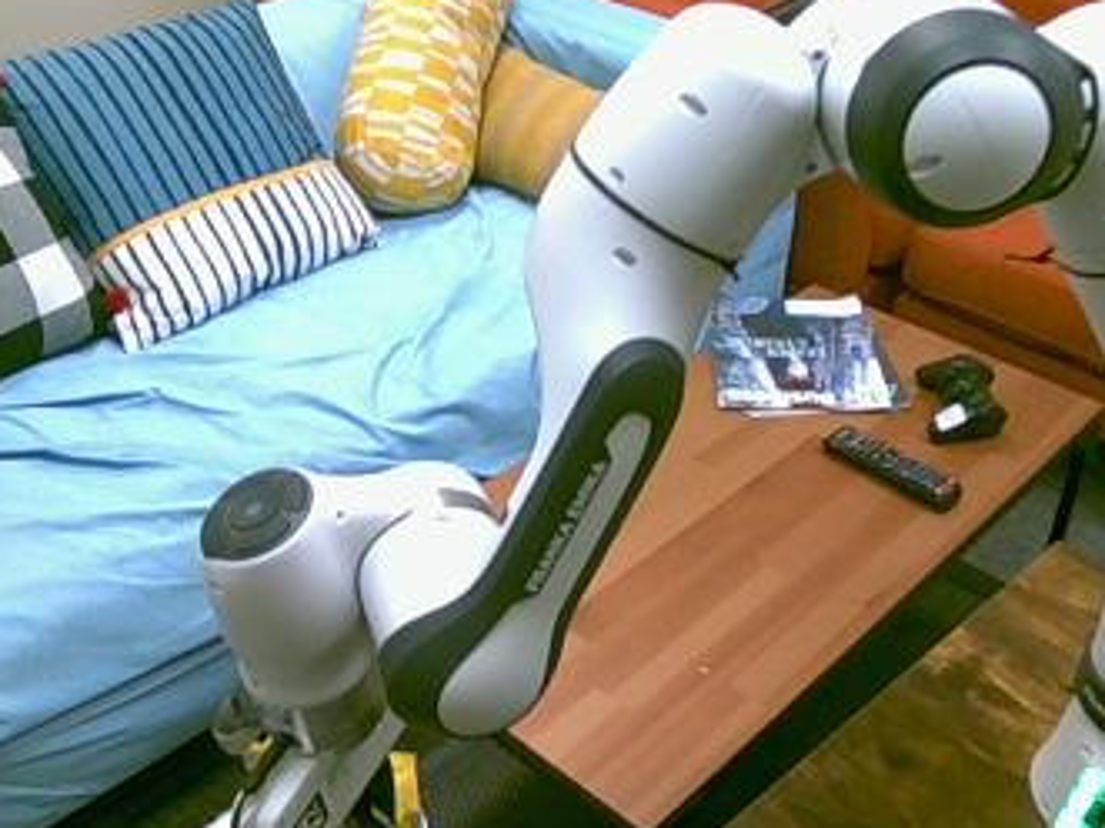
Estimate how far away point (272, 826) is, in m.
0.807
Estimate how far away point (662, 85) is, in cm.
66.5
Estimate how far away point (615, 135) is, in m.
0.678
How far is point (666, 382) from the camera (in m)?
0.688
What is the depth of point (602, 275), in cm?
68.2
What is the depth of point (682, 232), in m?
0.698
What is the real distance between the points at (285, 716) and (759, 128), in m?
0.447
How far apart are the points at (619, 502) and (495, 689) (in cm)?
12.3
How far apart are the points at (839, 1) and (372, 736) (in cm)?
54.9
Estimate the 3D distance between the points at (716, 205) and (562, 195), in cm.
8.3
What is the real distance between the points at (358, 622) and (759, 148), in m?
0.365
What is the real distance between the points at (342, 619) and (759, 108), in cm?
37.3
